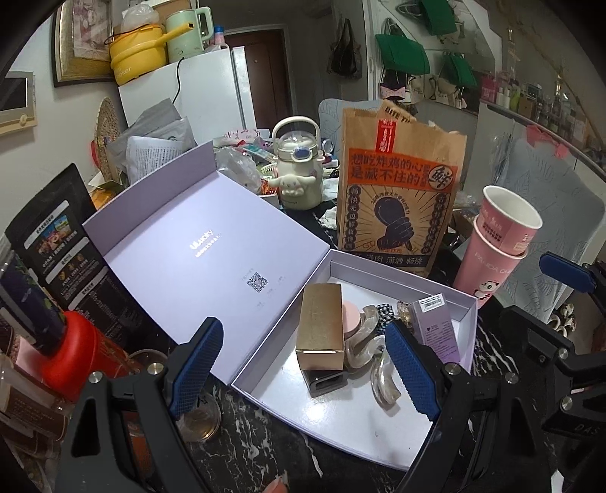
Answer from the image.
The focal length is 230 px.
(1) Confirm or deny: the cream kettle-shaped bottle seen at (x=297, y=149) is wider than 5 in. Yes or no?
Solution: no
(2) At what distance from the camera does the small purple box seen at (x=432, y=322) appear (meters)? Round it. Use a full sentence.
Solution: The range from the camera to the small purple box seen at (x=432, y=322) is 0.22 m.
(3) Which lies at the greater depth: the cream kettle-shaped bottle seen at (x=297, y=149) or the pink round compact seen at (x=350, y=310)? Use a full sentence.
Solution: Between the cream kettle-shaped bottle seen at (x=297, y=149) and the pink round compact seen at (x=350, y=310), the greater distance from the camera belongs to the cream kettle-shaped bottle.
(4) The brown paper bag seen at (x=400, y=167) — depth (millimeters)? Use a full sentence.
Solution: From the viewpoint of this photo, the brown paper bag seen at (x=400, y=167) is 232 mm away.
